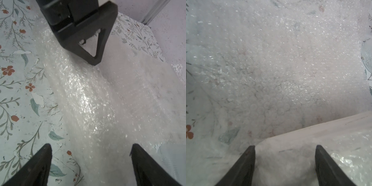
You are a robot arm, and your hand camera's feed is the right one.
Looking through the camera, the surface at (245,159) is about 7.9 centimetres away.
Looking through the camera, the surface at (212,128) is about 14.1 centimetres away.
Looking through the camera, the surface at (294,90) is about 17.0 centimetres away.
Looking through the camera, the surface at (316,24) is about 20.0 centimetres away.
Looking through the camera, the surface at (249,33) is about 16.9 centimetres away.
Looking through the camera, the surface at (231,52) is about 15.9 centimetres away.
